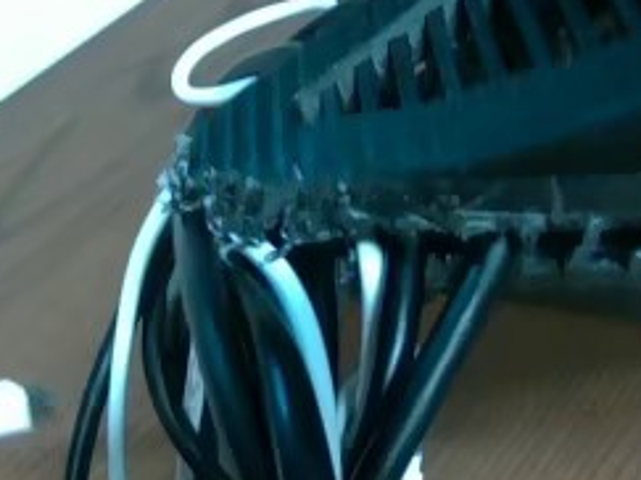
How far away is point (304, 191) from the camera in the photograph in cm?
9.4

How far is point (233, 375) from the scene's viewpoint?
9.3cm

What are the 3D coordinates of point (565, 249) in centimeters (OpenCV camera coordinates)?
(2.6, 0.1, 9.1)

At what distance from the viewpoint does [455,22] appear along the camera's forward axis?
0.098 m

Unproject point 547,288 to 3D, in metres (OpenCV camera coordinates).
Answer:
(0.025, 0.006, 0.096)

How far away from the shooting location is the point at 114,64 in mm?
552

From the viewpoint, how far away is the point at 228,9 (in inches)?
22.58

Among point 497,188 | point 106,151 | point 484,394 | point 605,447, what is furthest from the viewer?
point 106,151

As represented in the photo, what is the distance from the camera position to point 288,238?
0.099 meters

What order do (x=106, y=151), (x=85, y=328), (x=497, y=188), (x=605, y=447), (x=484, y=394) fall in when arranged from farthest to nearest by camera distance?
1. (x=106, y=151)
2. (x=85, y=328)
3. (x=484, y=394)
4. (x=605, y=447)
5. (x=497, y=188)

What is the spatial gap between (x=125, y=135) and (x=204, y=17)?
4.78 inches

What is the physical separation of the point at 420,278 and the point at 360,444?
20mm

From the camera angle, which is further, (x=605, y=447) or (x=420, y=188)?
(x=605, y=447)

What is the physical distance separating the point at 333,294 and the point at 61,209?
15.04 inches

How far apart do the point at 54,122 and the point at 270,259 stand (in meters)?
0.450

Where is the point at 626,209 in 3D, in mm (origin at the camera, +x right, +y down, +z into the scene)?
(28, -3, 80)

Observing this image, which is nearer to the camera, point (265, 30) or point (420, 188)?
point (420, 188)

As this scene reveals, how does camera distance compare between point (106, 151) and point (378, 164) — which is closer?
point (378, 164)

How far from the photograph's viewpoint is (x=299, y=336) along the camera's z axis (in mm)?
95

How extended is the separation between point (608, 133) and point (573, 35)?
0.017 m

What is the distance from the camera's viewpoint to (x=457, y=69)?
0.093 meters

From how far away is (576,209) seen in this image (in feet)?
0.270
